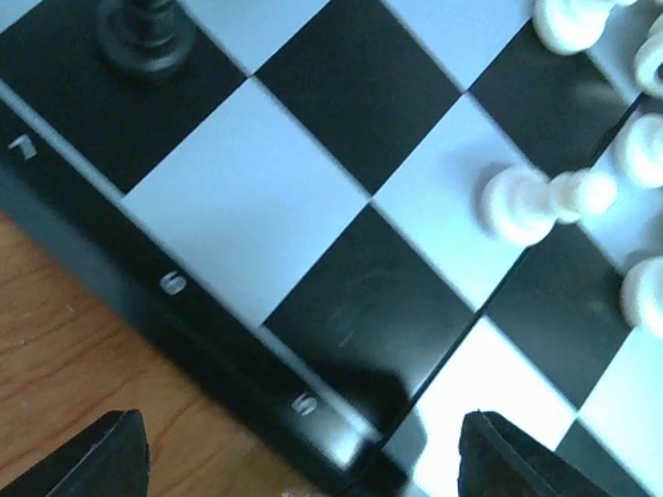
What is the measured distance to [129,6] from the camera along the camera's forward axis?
0.343 ft

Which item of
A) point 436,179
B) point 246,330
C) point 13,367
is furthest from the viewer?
point 436,179

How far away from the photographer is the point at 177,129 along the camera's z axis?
12.0 centimetres

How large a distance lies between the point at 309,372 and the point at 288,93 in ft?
0.21

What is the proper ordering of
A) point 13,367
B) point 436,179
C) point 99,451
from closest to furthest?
point 99,451 → point 13,367 → point 436,179

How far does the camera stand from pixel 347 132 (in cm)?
13.4

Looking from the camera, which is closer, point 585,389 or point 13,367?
point 13,367

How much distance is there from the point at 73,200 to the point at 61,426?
4.5cm

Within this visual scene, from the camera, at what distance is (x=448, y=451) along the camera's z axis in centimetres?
12.9

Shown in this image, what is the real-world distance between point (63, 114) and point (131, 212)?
0.082 ft

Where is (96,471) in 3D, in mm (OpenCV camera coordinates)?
(-32, 30, 73)

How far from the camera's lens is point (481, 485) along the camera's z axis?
87 mm

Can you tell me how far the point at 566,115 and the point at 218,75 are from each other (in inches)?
3.80

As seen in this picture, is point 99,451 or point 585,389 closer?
point 99,451

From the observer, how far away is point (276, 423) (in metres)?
0.12

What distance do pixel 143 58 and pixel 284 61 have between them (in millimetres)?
33

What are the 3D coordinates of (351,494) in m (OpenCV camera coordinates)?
(0.004, 0.054, 0.120)

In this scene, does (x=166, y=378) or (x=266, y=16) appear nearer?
(x=166, y=378)

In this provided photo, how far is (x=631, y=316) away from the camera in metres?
0.15

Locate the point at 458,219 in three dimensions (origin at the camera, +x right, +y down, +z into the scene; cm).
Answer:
(3.2, -0.7, 14.1)

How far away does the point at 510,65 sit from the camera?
0.501 ft

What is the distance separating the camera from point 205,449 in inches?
4.26

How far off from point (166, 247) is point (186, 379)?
0.092ft
